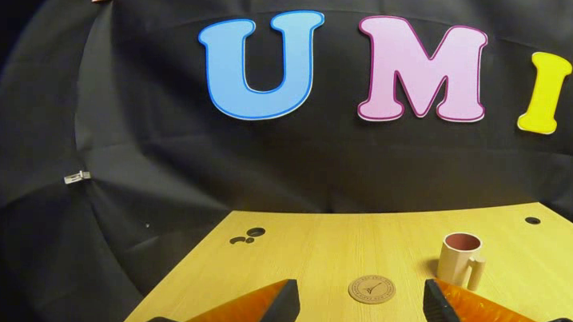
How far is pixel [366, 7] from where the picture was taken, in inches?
Approximately 21 in
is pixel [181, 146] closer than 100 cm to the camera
Yes
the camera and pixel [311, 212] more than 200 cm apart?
No
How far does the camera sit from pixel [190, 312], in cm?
Approximately 37 cm
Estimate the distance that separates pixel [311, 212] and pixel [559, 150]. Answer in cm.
Approximately 88 cm
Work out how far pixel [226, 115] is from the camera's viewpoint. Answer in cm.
Approximately 70 cm
